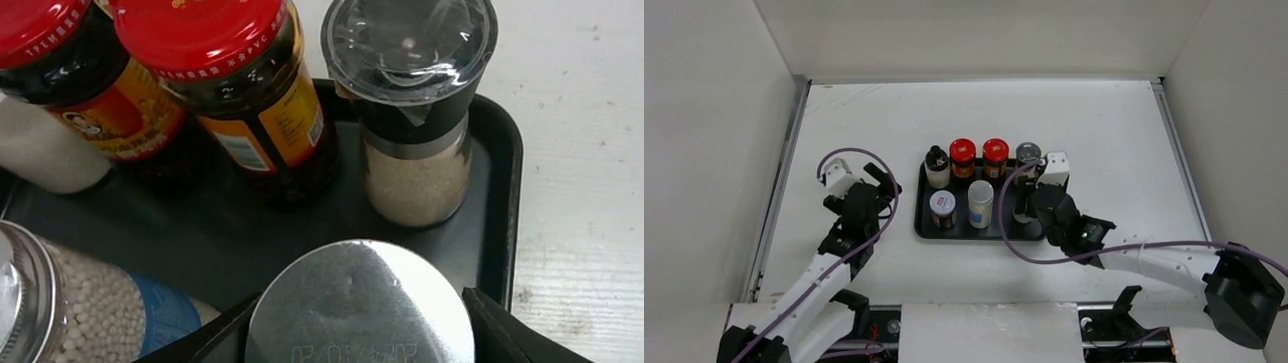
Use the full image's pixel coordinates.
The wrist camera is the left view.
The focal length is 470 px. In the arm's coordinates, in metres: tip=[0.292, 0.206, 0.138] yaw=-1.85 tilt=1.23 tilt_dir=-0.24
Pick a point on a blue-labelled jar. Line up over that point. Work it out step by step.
Blue-labelled jar: at (71, 308)
Where the gripper would land: (367, 301)
Gap right in the picture ≈ -0.087 m
Gap up in the picture ≈ -0.003 m
Picture right, in the arm's axes = (cos(yaw), sin(yaw)) = (cos(-1.85), sin(-1.85)) = (-0.276, -0.961)
Picture up, in the arm's axes = (-sin(yaw), cos(yaw)) = (0.961, -0.276)
Move = gap right * picture right + gap up * picture up = -0.087 * (-0.276, -0.961) + (-0.003) * (0.961, -0.276) = (0.021, 0.084) m
Goal = tip + move = (0.292, 0.206) + (0.021, 0.084) = (0.313, 0.290) m
Distance to move = sqrt(0.021^2 + 0.084^2) = 0.087 m
Lined up before moving (within 0.02 m)? 0.087 >= 0.02, so no
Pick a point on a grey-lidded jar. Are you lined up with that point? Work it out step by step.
Grey-lidded jar: at (411, 40)
Where the gripper would land: (367, 301)
Gap right in the picture ≈ 0.018 m
Gap up in the picture ≈ 0.087 m
Picture right, in the arm's axes = (cos(yaw), sin(yaw)) = (cos(-1.85), sin(-1.85)) = (-0.276, -0.961)
Picture up, in the arm's axes = (-sin(yaw), cos(yaw)) = (0.961, -0.276)
Move = gap right * picture right + gap up * picture up = 0.018 * (-0.276, -0.961) + 0.087 * (0.961, -0.276) = (0.079, -0.041) m
Goal = tip + move = (0.292, 0.206) + (0.079, -0.041) = (0.371, 0.165) m
Distance to move = sqrt(0.079^2 + (-0.041)^2) = 0.089 m
Lined up (within 0.02 m)? 0.089 >= 0.02, so no
